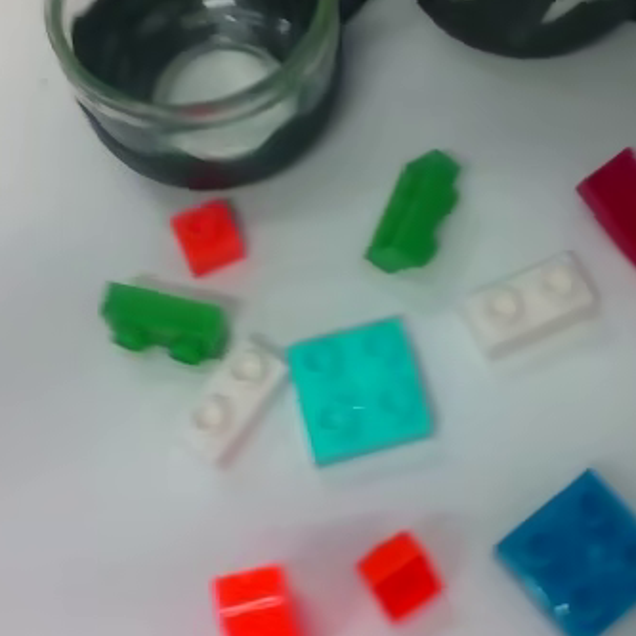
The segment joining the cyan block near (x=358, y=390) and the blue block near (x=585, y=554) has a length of 7.0cm.
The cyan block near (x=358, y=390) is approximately 3.3cm in width.
